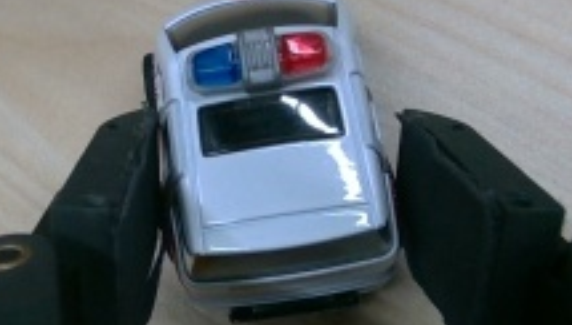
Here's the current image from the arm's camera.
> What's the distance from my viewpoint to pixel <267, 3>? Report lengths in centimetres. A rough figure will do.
9 cm
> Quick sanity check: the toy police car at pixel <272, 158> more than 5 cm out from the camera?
yes
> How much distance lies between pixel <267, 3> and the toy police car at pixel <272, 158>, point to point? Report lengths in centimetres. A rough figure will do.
3 cm
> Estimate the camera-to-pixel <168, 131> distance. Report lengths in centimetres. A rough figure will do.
9 cm
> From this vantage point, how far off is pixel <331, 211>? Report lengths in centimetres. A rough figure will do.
8 cm
